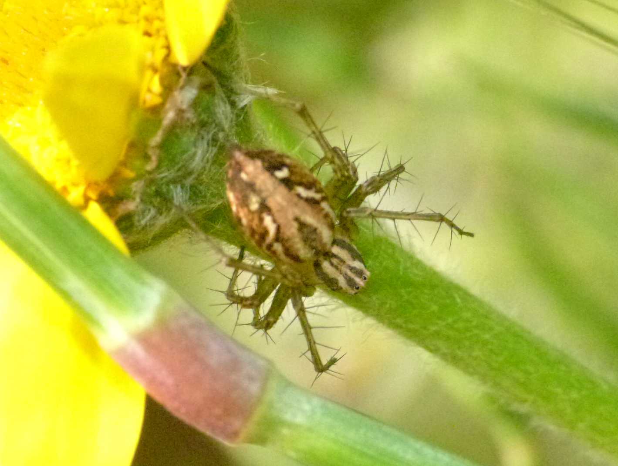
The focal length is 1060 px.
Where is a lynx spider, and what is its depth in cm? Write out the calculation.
Position in the image: (302, 225)
Edges: (304, 106), (316, 371)
Apparent size = √((316 - 304)² + (371 - 106)²) = 265 px
Real size ≈ 1.0 cm
Distance = focal length · real size / apparent size = 1060 · 1.0 / 265 = 4.0 cm
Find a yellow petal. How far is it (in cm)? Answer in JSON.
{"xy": [96, 94], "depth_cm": 3.2}
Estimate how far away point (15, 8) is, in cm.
3.4
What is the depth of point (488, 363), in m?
0.036
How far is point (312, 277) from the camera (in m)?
0.041
